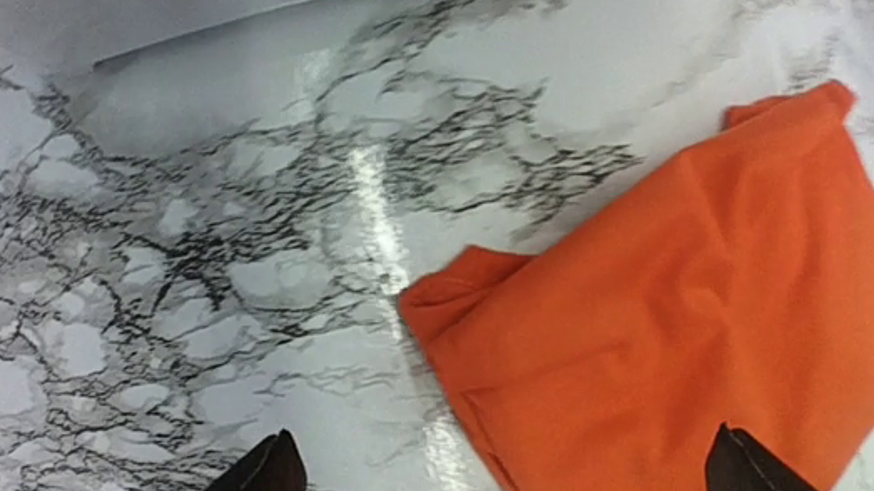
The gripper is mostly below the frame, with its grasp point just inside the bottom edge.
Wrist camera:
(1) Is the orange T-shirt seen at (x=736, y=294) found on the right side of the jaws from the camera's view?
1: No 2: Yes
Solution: 2
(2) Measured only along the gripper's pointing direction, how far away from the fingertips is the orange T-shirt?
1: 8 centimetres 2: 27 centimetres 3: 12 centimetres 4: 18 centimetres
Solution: 3
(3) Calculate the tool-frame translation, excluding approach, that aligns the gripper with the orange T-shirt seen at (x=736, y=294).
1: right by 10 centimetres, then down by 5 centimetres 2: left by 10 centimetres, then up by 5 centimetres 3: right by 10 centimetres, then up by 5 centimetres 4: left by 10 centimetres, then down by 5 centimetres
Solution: 1
